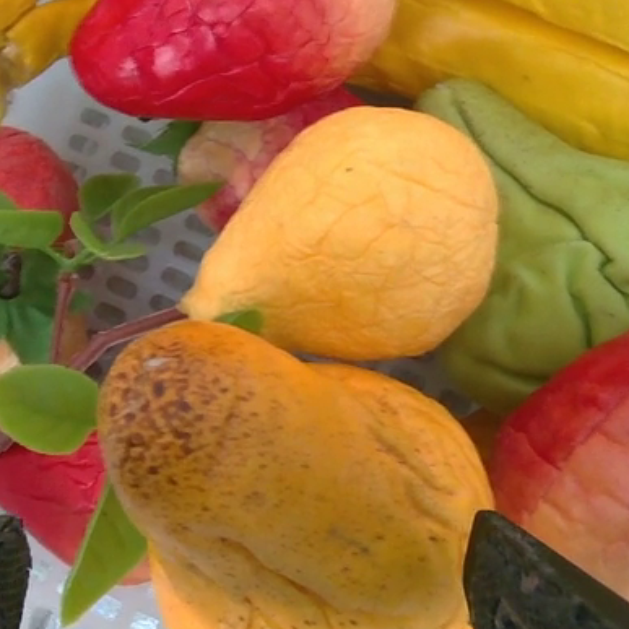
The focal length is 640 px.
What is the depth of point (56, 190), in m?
0.171
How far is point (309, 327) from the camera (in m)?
0.123
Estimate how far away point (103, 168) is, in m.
0.207
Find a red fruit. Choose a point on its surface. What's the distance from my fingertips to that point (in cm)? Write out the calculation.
Where the fingertips would meet: at (247, 548), depth ≈ 9.5 cm
Red fruit: at (225, 21), depth ≈ 12.3 cm
Ahead = object depth − fingertip depth = 12.3 − 9.5 = 2.8 cm
Right of the fingertips ≈ -0.4 cm
Down from the fingertips ≈ -9.2 cm
Distance = √(ahead² + right² + down²) = √(2.8² + (-0.4)² + (-9.2)²) = 9.6 cm
